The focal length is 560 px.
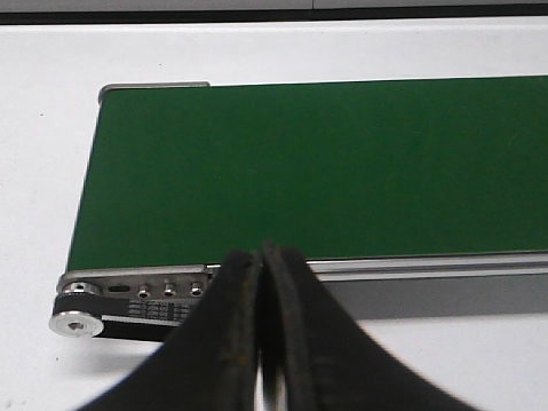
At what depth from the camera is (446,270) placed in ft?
1.069

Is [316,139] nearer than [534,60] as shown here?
Yes

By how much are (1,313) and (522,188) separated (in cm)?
33.7

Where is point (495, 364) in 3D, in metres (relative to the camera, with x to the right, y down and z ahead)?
(0.134, 0.096, 0.358)

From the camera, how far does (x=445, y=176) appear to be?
35.8 centimetres

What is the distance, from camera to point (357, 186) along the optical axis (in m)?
0.352

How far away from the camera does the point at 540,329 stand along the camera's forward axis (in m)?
0.373

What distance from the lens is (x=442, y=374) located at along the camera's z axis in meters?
0.353

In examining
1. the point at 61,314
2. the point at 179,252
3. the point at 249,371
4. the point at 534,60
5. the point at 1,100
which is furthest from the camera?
the point at 534,60

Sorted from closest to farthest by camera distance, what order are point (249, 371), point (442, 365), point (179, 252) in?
point (249, 371) → point (179, 252) → point (442, 365)

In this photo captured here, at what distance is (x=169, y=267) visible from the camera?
1.022 feet

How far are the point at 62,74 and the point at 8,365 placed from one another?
27.3 centimetres

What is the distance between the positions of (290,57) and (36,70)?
23.8cm

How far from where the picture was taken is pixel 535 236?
331 mm

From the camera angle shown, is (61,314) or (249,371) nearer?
(249,371)

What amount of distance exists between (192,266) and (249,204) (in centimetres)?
5.4

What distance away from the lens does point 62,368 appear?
13.70 inches

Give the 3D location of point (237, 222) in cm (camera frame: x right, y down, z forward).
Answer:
(-2.2, 1.0, 33.3)

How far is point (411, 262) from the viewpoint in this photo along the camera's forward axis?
32.2 centimetres

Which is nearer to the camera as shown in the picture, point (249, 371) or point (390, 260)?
point (249, 371)

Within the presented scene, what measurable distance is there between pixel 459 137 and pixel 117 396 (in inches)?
13.83

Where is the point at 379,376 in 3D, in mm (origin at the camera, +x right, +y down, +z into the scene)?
(12, 20, 69)

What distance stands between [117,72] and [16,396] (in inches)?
11.56
